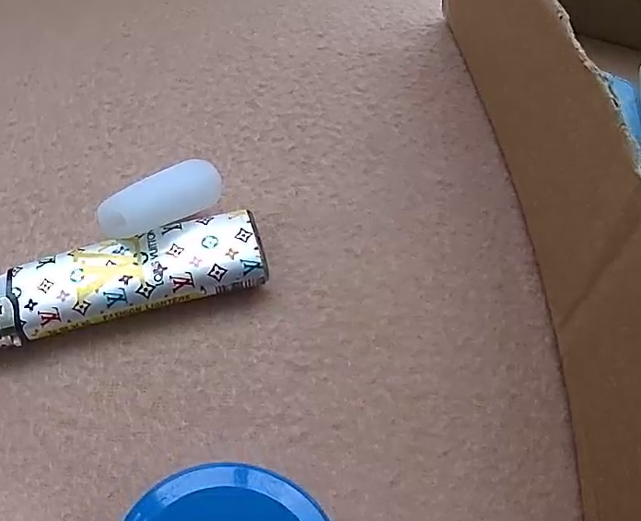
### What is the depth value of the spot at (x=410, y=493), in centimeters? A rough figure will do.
About 14 centimeters

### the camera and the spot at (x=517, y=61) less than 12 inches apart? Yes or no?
Yes

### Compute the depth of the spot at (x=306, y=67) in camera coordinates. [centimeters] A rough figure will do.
About 23 centimeters

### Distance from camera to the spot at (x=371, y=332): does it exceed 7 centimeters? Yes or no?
Yes

